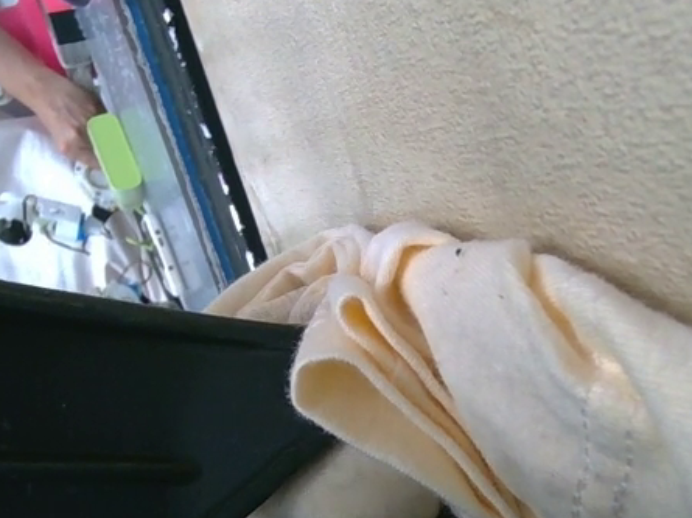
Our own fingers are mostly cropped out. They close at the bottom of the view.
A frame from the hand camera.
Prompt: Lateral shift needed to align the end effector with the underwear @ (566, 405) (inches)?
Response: 0.8in to the right.

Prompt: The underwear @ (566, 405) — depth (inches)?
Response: 2.7in.

